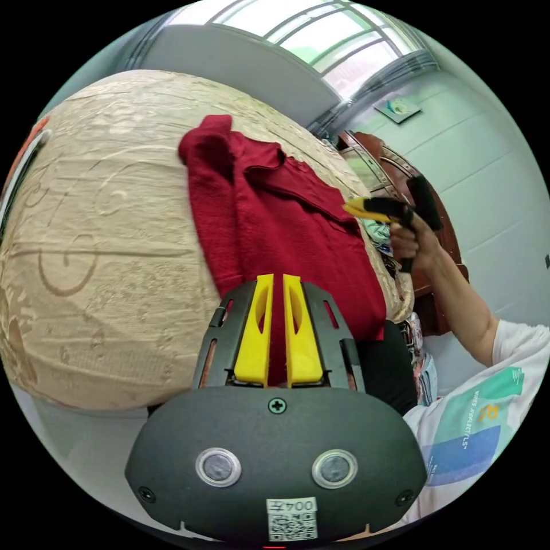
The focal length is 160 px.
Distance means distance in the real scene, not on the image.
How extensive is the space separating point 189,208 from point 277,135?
713 mm

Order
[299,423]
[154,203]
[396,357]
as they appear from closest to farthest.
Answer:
[299,423] → [154,203] → [396,357]

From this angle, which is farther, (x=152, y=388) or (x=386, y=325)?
(x=386, y=325)

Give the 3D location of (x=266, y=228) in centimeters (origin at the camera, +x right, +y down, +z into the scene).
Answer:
(-1.9, -8.6, 26.0)

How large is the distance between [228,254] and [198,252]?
41 millimetres

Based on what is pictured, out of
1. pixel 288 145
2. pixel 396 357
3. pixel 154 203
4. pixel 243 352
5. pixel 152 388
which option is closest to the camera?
pixel 243 352

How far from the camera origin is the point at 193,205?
204mm

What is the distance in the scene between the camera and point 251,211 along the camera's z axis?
23.5 centimetres

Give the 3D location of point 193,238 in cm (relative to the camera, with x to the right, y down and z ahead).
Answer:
(-11.5, -5.8, 20.2)

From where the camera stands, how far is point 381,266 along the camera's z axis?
2.504ft

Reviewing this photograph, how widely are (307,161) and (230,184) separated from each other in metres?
0.632

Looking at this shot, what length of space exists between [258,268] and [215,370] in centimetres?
16.9

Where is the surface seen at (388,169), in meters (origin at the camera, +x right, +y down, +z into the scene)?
(1.148, -1.141, 1.191)

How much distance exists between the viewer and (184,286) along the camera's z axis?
0.567ft

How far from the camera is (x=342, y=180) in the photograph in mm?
977

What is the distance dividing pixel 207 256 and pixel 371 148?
2.185 m

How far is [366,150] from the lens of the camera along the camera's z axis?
1.260 metres

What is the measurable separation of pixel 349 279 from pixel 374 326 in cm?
22.1

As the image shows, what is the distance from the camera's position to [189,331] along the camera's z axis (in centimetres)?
15.8

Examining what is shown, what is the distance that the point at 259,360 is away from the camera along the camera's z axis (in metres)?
0.067

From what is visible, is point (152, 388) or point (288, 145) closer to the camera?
point (152, 388)

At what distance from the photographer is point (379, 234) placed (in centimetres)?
79.3

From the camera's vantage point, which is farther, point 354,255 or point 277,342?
point 354,255
